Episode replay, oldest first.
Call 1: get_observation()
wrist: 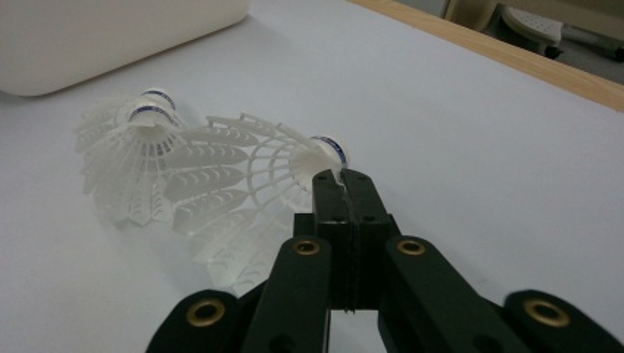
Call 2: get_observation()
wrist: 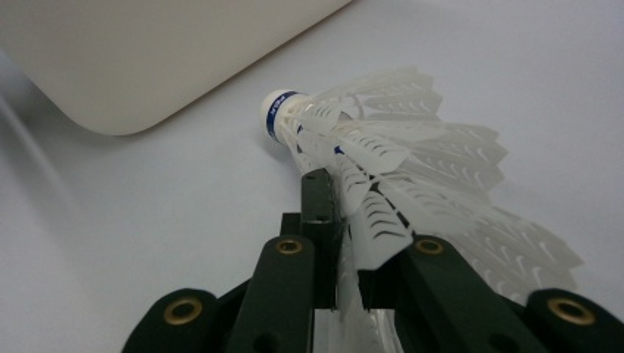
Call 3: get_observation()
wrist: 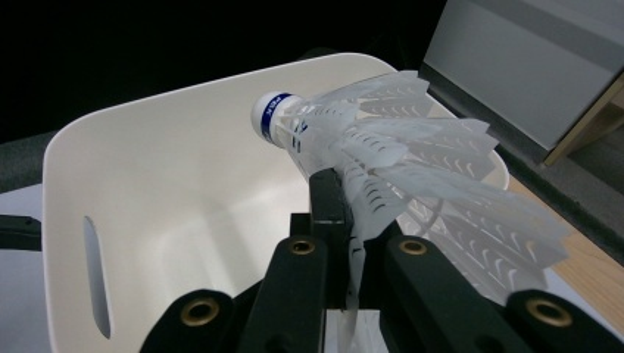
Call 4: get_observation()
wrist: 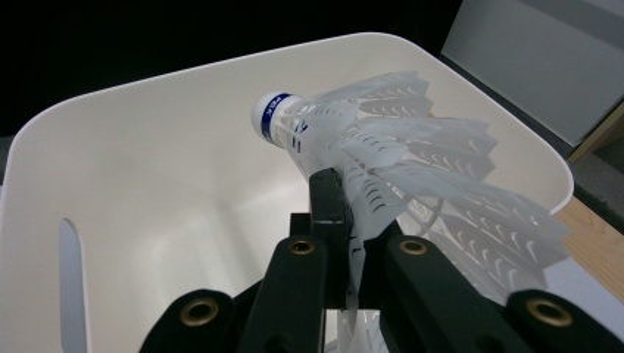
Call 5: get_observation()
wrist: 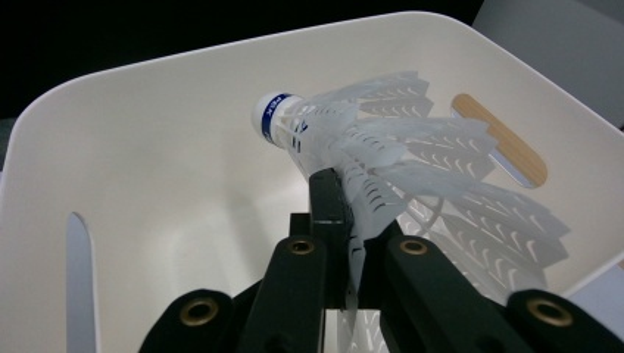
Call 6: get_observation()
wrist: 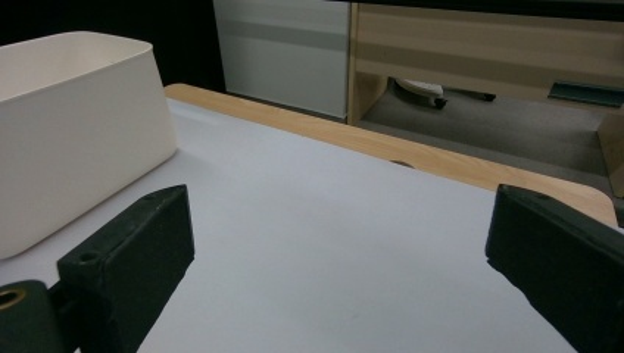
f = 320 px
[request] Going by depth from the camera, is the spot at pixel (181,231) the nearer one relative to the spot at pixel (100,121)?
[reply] Yes
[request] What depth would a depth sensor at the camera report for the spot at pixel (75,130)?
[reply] About 31.8 cm.
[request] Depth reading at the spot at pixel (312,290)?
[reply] Maybe 28.2 cm.
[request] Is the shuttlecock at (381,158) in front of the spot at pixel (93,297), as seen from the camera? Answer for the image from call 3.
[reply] Yes
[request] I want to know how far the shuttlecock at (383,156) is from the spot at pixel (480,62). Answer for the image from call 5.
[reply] I'd say 14.5 cm.
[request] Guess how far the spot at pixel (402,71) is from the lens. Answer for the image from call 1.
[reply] Around 29.6 cm.
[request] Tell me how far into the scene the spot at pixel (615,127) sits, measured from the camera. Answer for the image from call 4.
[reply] Approximately 114.2 cm.
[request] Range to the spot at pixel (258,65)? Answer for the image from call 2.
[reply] Roughly 21.2 cm from the viewpoint.
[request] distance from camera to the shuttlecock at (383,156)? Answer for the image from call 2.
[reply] Somewhere near 11.3 cm.
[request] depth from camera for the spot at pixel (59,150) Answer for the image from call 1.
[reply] 21.9 cm.
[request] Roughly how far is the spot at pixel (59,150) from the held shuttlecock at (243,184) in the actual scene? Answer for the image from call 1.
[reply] Somewhere around 15.2 cm.
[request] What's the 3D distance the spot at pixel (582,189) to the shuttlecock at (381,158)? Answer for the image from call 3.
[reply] approx 151.2 cm
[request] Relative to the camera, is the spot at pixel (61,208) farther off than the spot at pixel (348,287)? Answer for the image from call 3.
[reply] Yes
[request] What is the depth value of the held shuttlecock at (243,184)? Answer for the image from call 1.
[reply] I'd estimate 16.2 cm.
